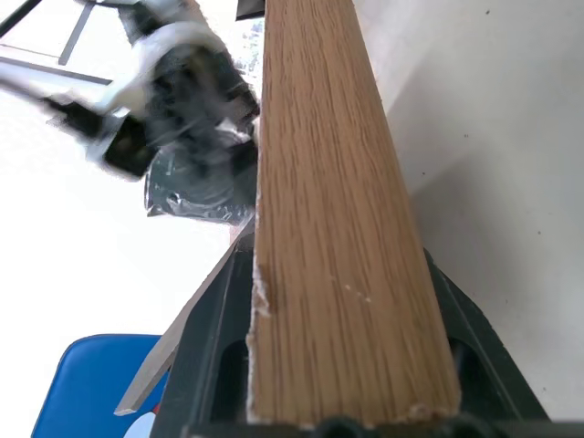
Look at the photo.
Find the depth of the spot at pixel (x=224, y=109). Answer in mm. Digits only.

198

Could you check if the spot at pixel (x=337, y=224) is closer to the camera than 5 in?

Yes.

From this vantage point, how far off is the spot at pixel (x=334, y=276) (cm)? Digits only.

6.0

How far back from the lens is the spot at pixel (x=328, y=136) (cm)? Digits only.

7.8

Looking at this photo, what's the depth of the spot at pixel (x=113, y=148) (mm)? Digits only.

198

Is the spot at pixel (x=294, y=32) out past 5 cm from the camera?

Yes.

